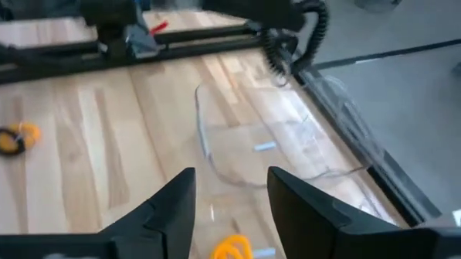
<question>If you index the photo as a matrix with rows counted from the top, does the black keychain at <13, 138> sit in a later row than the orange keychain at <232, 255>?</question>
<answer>no</answer>
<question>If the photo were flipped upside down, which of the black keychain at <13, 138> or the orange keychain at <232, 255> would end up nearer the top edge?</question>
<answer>the orange keychain</answer>
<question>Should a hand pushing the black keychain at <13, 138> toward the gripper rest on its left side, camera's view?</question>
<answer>yes</answer>
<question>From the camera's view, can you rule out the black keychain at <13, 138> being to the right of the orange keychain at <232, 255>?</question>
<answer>yes</answer>
